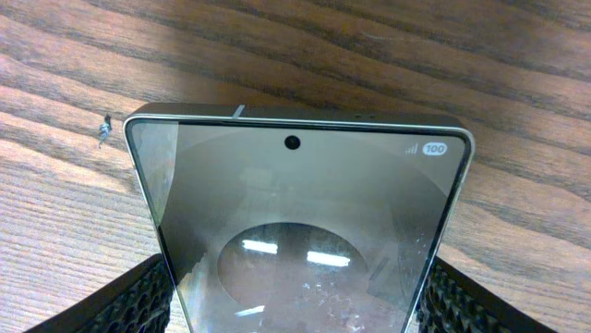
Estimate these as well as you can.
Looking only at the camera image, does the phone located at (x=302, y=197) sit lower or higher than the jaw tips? higher
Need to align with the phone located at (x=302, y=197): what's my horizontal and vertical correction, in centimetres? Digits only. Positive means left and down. -0.2, -2.9
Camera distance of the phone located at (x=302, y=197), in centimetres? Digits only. 8.2
